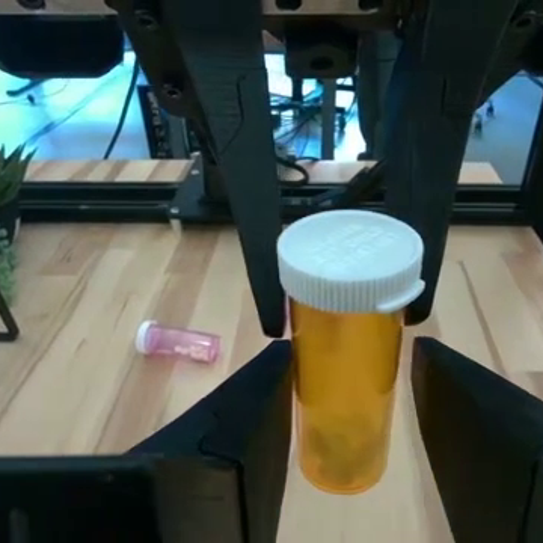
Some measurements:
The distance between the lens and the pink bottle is forty centimetres.
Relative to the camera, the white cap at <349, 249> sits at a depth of nine centimetres.
